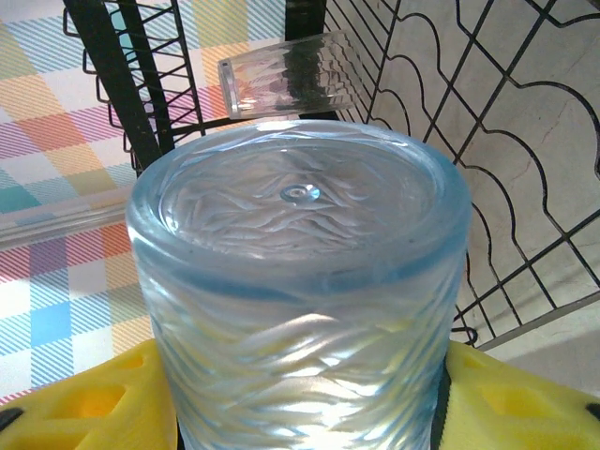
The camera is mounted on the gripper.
Q: How far back from the lens is the surface at (527,397), in meters? Answer in JSON.
A: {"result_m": 0.063}
Q: What distance is the surface at (179,391) from the camera at, in meters? Answer in JSON.
A: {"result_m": 0.072}
Q: I want to know how far the surface at (140,384) is from the camera. Use meters. Answer in JSON.
A: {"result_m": 0.070}
Q: How much distance separates the camera from the surface at (292,433), in meters? Answer in JSON.
A: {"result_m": 0.062}
Q: Estimate how far from the lens the surface at (133,362) is. Use meters. Answer in JSON.
A: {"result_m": 0.072}
Q: Is the surface at (219,155) in front of the surface at (41,41), as seen from the camera? Answer in JSON.
A: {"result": true}
Q: How distant is the surface at (140,384) from the surface at (133,362), in meters? Answer in JSON.
A: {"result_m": 0.005}
